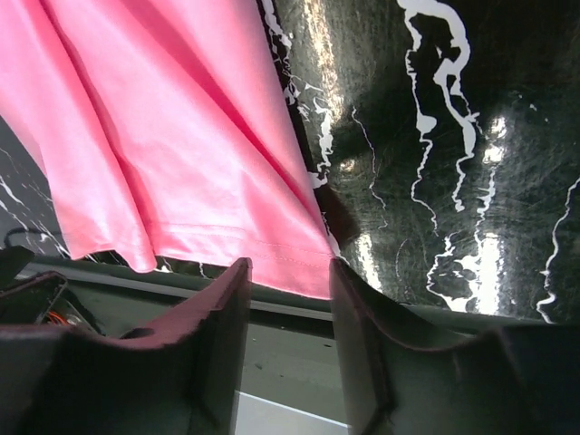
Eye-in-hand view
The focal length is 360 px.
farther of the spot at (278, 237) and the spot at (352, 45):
spot at (278, 237)
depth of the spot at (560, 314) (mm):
157
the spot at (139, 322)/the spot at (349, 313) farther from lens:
spot at (349, 313)
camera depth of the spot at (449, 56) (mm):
114
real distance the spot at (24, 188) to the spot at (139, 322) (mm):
280
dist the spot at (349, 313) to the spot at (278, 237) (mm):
73
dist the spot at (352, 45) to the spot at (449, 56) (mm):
32
